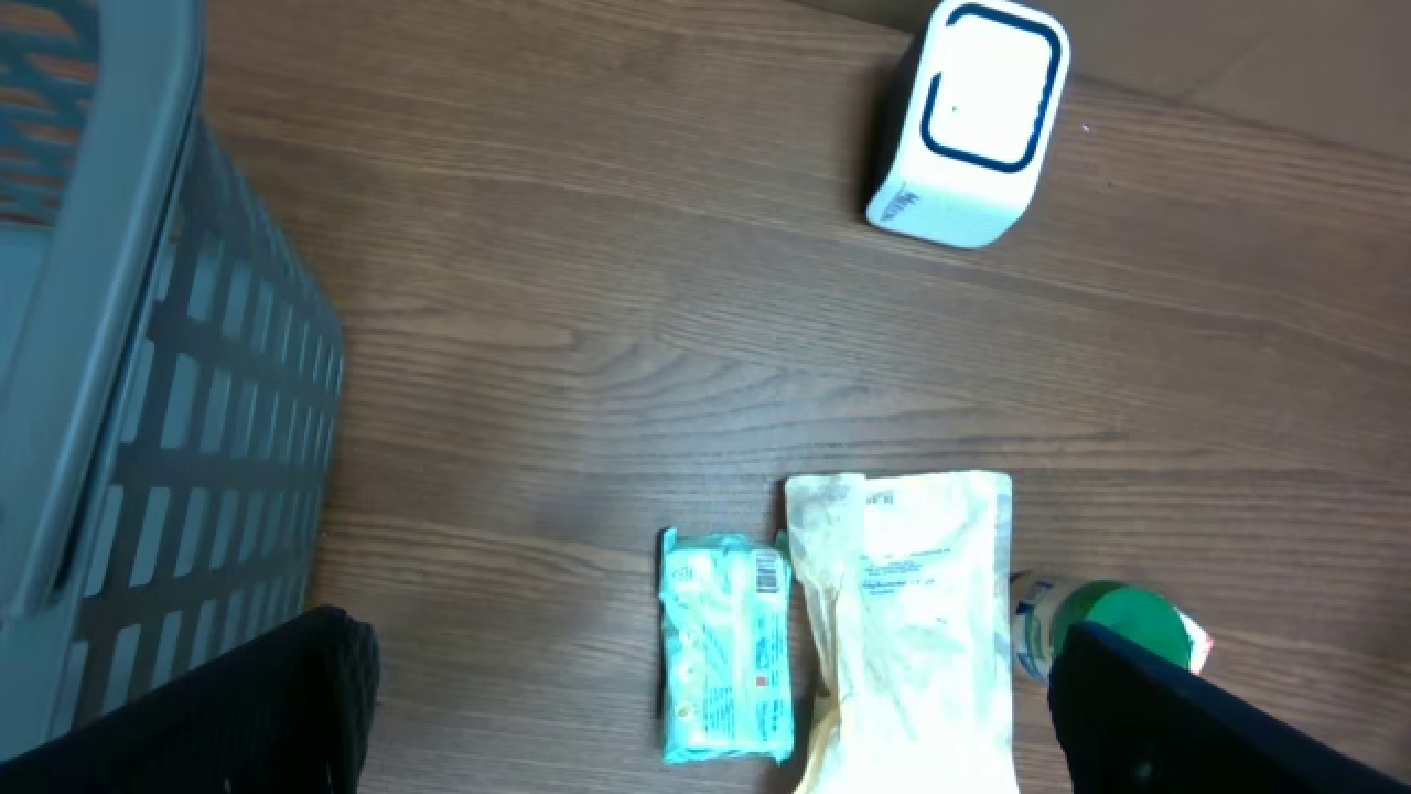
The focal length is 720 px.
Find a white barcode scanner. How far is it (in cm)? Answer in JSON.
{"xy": [982, 69], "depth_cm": 41.3}
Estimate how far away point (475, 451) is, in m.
0.411
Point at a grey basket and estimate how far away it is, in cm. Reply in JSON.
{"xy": [173, 334], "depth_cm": 18.3}
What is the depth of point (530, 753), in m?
0.393
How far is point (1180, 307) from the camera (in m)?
0.505
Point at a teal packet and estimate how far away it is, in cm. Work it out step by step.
Location: (728, 574)
Edge pixels: (664, 645), (785, 645)
Span in the image = 785 - 664 = 121 px
Physical span ≈ 6.7 cm
Distance = focal length · physical span / span in the image = 720 · 6.7 / 121 = 39.9 cm
